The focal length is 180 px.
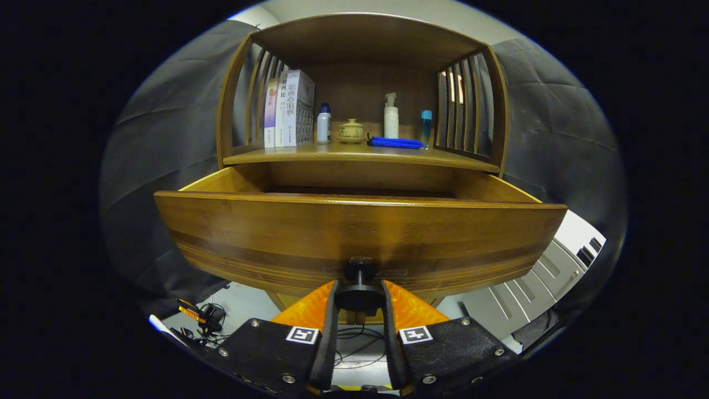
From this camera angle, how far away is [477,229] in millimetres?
130

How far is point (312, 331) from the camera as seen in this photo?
6.2 centimetres

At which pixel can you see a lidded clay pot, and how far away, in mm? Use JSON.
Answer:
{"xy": [350, 132], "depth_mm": 455}

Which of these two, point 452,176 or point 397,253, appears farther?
point 452,176

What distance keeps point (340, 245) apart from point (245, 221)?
0.274 feet

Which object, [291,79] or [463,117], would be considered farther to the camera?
[463,117]

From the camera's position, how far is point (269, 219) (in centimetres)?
12.7

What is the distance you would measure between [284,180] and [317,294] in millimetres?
398

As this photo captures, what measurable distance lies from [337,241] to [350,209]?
0.107 ft

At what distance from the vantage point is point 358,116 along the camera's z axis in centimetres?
54.0

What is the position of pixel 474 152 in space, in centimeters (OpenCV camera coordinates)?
(27.8, -15.2, 35.6)

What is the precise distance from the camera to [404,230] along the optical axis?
0.426 feet

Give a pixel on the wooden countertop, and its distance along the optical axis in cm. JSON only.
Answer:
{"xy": [360, 154], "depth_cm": 26.7}

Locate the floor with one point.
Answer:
(354, 338)

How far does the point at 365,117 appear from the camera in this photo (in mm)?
543

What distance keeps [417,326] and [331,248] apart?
9.2cm

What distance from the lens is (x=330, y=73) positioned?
18.01 inches

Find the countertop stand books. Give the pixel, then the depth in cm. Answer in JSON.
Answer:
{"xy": [289, 110], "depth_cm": 35.7}

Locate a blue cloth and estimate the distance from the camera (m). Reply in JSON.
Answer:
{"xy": [394, 143], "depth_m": 0.429}

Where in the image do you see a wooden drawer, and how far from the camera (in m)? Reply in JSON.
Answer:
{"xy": [360, 233], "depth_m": 0.131}

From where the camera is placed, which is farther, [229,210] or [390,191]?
[390,191]

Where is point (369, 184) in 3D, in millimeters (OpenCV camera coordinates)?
(24, -62, 446)

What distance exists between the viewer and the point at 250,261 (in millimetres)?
148
